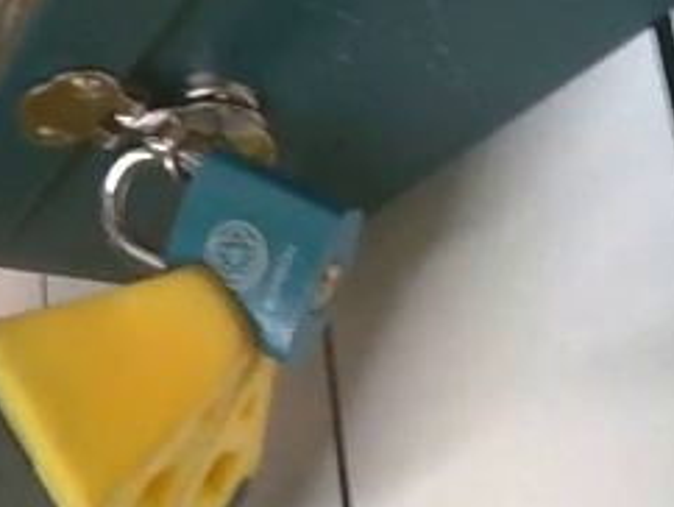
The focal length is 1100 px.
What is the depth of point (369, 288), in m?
0.221
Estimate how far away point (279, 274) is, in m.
0.159
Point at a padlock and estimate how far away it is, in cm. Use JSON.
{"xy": [265, 235], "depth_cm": 15.9}
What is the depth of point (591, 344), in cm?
16.6
